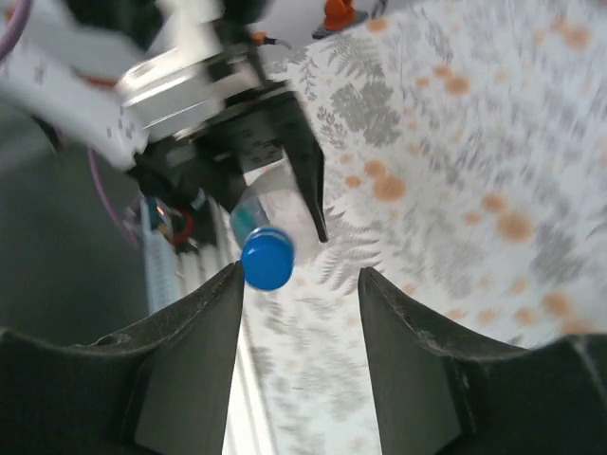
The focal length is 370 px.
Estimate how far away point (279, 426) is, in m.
0.443
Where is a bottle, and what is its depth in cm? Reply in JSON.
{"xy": [272, 227], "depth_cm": 22.9}
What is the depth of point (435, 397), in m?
0.063
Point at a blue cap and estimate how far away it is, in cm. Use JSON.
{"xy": [268, 251], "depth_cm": 20.2}
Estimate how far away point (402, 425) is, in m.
0.084
